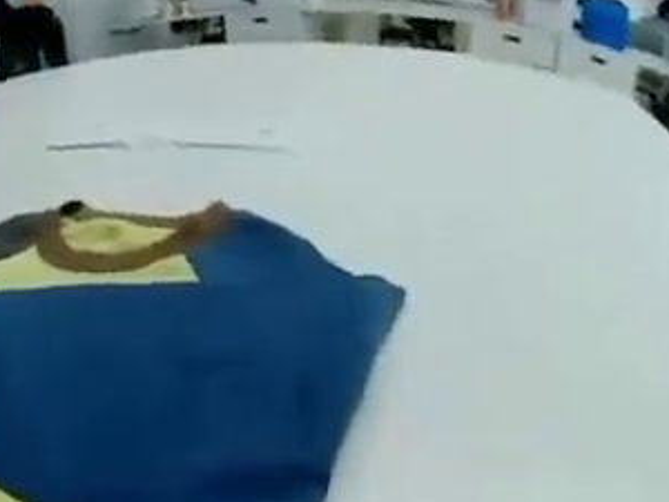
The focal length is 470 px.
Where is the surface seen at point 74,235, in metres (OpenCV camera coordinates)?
(-0.164, -0.015, 0.270)

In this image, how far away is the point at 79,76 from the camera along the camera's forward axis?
2.621 feet

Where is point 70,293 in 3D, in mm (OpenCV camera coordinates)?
(-136, 18, 217)

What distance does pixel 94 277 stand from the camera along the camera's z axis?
0.233 m

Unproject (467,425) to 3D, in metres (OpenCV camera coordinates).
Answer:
(0.049, 0.061, 0.159)

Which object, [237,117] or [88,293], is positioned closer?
[88,293]

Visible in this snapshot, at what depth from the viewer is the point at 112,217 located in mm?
287

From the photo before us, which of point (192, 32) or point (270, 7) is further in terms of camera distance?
point (192, 32)

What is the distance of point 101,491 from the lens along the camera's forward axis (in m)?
0.128

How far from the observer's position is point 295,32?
7.155ft

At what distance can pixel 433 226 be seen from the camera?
10.57 inches

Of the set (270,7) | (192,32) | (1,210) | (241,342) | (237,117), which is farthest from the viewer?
(192,32)

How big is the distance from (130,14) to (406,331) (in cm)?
293.1

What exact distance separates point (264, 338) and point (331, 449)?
0.202 feet

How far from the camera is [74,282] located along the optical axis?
0.230 m

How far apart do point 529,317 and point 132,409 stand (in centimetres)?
17.5

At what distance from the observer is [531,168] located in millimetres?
343

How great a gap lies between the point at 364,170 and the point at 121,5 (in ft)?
9.327

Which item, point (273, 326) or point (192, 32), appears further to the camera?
point (192, 32)

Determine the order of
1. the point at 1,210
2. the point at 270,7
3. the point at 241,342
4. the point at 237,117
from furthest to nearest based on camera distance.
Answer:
1. the point at 270,7
2. the point at 237,117
3. the point at 1,210
4. the point at 241,342

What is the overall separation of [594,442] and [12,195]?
442mm

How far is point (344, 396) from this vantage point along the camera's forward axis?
0.163 m

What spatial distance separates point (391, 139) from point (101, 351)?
0.927 ft
